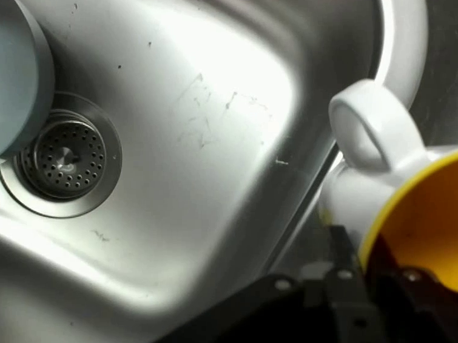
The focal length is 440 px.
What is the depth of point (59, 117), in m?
0.421
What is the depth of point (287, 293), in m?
0.117
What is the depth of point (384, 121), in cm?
15.9
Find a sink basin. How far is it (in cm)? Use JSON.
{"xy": [23, 294], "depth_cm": 39.7}
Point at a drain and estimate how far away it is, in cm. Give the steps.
Pixel: (61, 176)
Edge pixels: (31, 209), (105, 115)
Span in the image = sqrt((105 - 31)^2 + (209 - 115)^2) = 120 px
Real span: about 11.7 cm
Distance from the camera = focal length * real span / span in the image = 440 * 11.7 / 120 = 42.9 cm
